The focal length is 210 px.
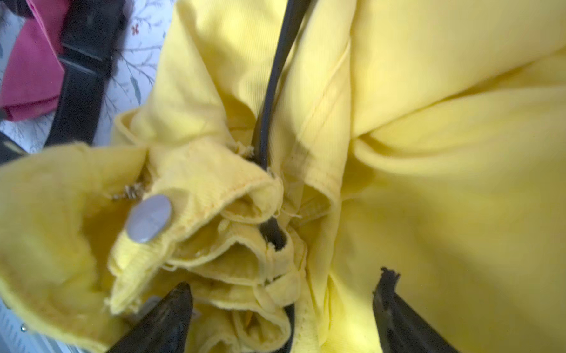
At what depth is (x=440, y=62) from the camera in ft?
0.332

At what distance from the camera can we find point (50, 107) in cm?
25.6

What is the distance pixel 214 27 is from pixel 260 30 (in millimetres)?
32

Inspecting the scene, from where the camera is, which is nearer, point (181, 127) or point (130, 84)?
point (181, 127)

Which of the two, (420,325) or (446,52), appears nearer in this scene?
(420,325)

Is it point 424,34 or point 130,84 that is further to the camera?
point 130,84

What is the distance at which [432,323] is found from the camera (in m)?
0.129

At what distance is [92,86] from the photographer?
0.730 ft

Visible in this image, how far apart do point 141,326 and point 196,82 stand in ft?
0.378

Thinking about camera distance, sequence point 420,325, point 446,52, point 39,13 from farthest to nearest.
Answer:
point 39,13, point 446,52, point 420,325

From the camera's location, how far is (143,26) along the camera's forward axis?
8.66 inches

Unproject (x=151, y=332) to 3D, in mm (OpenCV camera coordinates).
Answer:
(-41, 46, 67)

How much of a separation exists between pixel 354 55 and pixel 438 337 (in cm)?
11.7

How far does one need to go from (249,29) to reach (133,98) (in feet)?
0.528

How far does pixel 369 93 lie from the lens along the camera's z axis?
0.380 feet

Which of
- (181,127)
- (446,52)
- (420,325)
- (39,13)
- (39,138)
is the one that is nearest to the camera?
(420,325)

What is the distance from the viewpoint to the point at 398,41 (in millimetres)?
105

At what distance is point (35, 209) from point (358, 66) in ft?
0.487

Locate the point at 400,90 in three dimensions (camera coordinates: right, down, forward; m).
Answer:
(0.060, -0.041, 0.109)

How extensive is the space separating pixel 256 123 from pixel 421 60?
0.092 m

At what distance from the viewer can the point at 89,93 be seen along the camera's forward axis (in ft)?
0.730

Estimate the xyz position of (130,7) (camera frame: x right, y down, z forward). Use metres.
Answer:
(-0.164, -0.168, 0.227)

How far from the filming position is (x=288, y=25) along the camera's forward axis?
0.353ft
